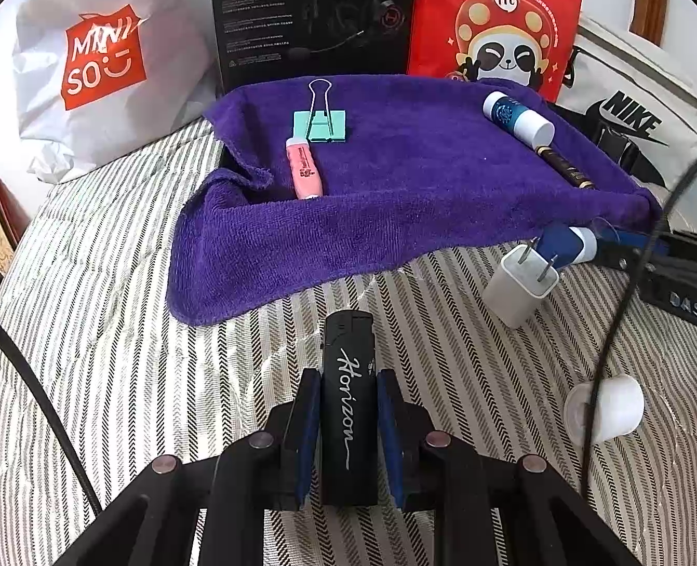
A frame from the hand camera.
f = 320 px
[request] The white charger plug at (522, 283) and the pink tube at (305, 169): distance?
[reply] About 14.1 cm.
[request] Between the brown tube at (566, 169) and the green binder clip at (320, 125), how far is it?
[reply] Approximately 22.0 cm.
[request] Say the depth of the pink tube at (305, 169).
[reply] Estimated at 19.1 cm.
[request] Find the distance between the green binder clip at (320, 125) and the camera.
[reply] Roughly 23.1 cm from the viewpoint.
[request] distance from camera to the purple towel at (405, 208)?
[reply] That's 14.4 cm.
